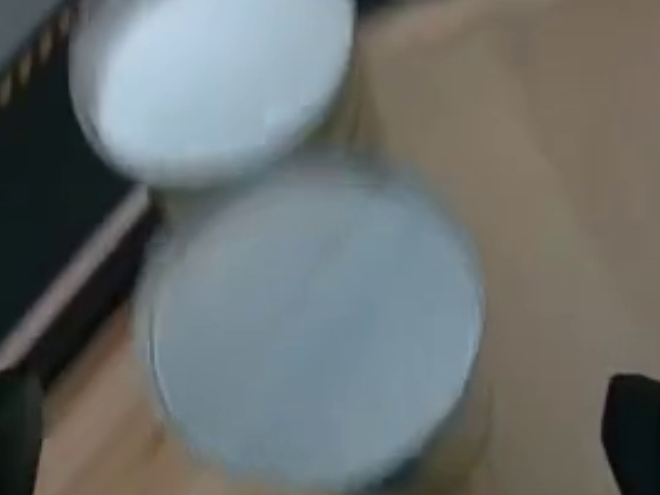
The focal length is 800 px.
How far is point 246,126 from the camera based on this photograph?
0.16m

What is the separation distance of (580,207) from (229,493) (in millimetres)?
221

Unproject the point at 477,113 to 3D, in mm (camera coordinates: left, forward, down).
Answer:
(-47, 264, -43)

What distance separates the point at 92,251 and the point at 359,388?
1.084 ft

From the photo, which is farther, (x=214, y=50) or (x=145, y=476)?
(x=145, y=476)

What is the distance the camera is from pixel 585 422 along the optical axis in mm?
223

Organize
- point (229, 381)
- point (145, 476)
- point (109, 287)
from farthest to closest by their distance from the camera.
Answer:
1. point (109, 287)
2. point (145, 476)
3. point (229, 381)

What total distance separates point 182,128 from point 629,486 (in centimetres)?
10.7

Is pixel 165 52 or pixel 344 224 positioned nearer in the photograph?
pixel 344 224

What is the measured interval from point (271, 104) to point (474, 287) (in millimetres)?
56

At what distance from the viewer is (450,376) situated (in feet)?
0.45

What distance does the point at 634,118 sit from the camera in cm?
25.5

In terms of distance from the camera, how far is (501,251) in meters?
0.24

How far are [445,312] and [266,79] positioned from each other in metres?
0.06

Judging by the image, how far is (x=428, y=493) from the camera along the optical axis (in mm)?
221

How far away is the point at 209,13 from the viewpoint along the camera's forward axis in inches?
6.88

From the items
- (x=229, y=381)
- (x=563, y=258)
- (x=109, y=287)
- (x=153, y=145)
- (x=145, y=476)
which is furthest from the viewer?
(x=109, y=287)

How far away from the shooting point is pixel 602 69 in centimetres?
26.3

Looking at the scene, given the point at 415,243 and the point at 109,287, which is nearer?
the point at 415,243

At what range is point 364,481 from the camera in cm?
13.4

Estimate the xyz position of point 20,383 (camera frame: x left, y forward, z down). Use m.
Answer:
(0.038, 0.095, 0.017)

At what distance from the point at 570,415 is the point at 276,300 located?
0.11 meters

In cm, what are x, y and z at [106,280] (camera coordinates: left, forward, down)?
(12.2, 42.5, 1.8)
